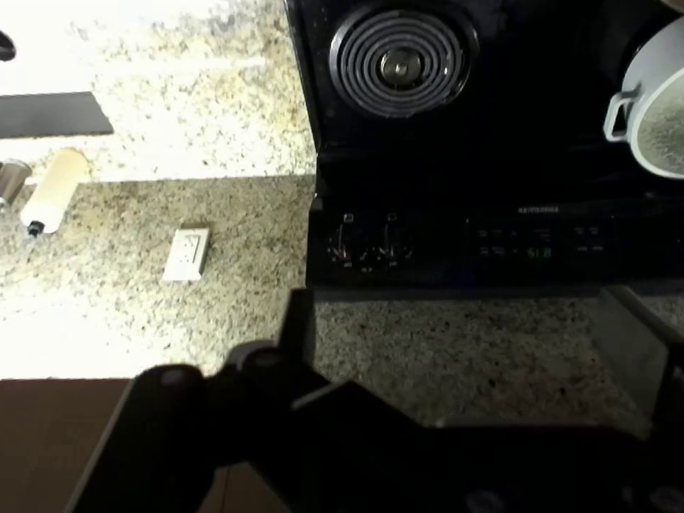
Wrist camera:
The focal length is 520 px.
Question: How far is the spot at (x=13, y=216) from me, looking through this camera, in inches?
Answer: 44.5 in

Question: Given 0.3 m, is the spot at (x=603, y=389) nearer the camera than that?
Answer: no

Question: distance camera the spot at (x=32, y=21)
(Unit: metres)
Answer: 0.979 m

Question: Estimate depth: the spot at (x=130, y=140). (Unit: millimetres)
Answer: 1067 mm

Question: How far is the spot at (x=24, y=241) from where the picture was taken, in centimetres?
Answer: 109.0 cm

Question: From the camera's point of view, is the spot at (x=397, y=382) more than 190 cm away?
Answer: no

